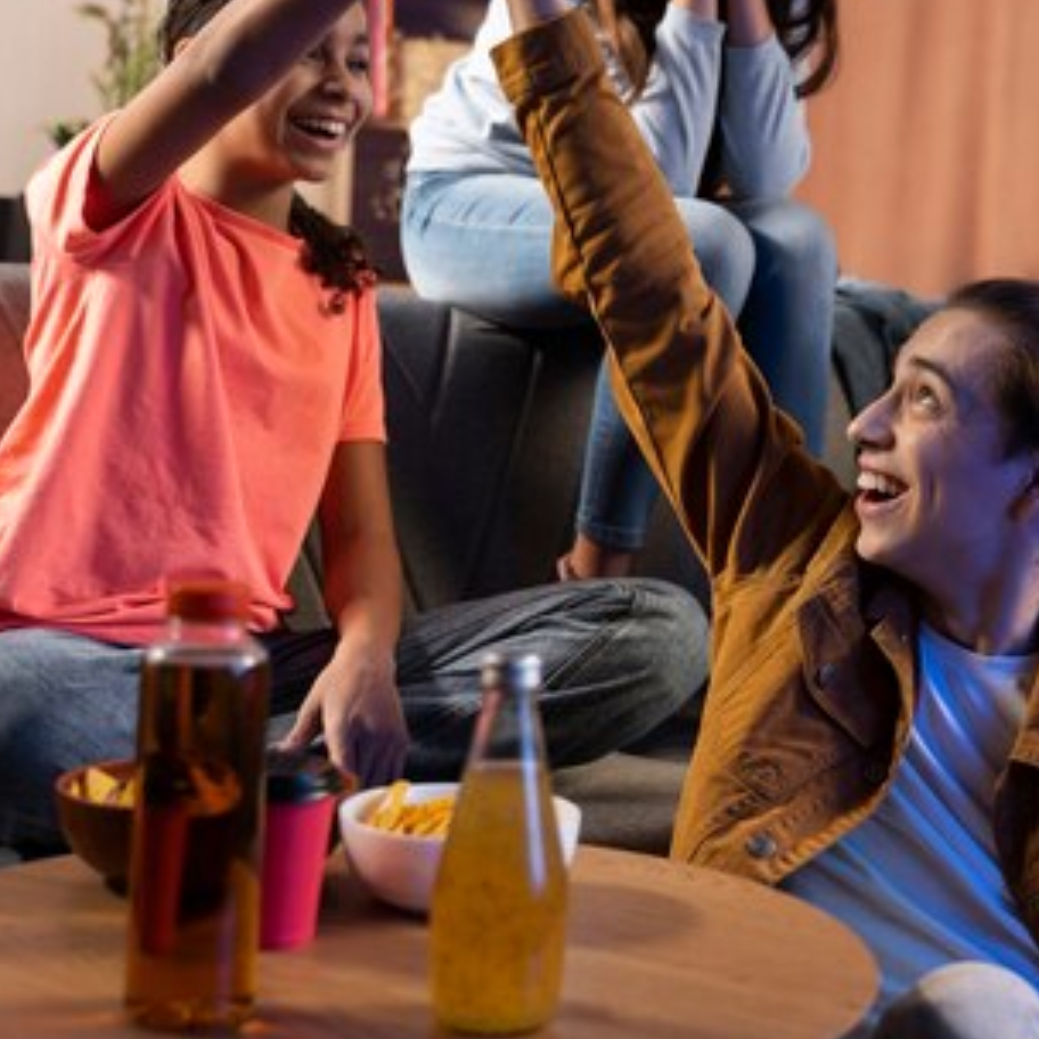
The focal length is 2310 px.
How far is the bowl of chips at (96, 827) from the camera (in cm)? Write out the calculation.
Edge pixels: (125, 761), (118, 894)
Real size: about 7.1 cm
Size in pixels = sqrt((125 - 118)^2 + (894 - 761)^2) = 133 px
Depth = focal length * real size / size in pixels = 2310 * 7.1 / 133 = 123.3 cm
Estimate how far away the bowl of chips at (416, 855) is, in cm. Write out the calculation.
Edge pixels: (340, 850), (580, 838)
Real size: about 13.3 cm
Size in pixels = sqrt((580 - 340)^2 + (850 - 838)^2) = 240 px
Depth = focal length * real size / size in pixels = 2310 * 13.3 / 240 = 128.0 cm
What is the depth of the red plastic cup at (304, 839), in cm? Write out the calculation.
Edge pixels: (304, 751), (293, 951)
Real size: about 10.4 cm
Size in pixels = sqrt((304 - 293)^2 + (951 - 751)^2) = 200 px
Depth = focal length * real size / size in pixels = 2310 * 10.4 / 200 = 120.1 cm
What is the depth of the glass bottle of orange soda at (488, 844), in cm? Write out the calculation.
Edge pixels: (512, 650), (491, 1037)
Real size: about 18.6 cm
Size in pixels = sqrt((512 - 491)^2 + (1037 - 650)^2) = 388 px
Depth = focal length * real size / size in pixels = 2310 * 18.6 / 388 = 110.7 cm
